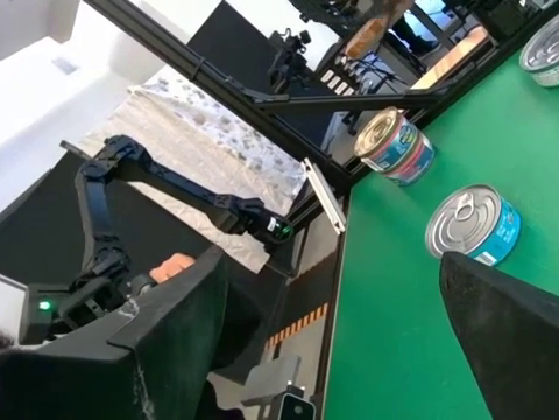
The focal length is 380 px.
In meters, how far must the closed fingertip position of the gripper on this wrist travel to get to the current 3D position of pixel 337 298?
0.443

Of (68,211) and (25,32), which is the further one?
(25,32)

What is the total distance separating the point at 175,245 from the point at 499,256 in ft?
8.160

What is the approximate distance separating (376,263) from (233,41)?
2056mm

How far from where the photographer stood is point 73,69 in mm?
3694

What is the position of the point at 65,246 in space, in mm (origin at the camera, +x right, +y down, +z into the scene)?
(-1269, 218, 2341)

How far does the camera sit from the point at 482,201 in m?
0.341

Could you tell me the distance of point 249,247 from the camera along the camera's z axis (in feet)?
9.222

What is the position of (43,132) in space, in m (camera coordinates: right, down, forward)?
(-2.031, -0.670, 3.396)

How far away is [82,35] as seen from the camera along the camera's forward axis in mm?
3683

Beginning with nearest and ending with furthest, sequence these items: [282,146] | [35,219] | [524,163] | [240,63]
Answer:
[524,163] < [282,146] < [240,63] < [35,219]

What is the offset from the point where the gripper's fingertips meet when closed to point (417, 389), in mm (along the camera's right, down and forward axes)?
(104, 141, 220)

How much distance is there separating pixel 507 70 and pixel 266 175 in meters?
2.888

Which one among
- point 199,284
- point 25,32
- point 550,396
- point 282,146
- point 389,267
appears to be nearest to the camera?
point 550,396

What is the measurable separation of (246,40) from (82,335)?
2426mm

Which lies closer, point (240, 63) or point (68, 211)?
point (240, 63)

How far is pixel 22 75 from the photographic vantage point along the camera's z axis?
3516mm

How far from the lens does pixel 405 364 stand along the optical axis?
0.356 meters

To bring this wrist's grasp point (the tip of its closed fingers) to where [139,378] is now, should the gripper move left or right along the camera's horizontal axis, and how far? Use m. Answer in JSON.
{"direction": "left", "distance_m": 0.040}

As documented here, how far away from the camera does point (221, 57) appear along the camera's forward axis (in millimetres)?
2138

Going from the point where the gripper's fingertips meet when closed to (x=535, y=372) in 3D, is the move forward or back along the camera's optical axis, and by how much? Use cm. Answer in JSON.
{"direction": "back", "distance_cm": 4.1}

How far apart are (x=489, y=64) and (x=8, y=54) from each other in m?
4.299

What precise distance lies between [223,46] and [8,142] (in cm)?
224.2

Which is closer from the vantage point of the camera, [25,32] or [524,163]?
[524,163]

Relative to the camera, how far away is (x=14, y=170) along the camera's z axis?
319.6 cm

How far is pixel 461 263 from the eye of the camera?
9.3 centimetres

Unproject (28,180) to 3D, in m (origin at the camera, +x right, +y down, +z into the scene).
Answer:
(-2.034, -0.242, 3.205)
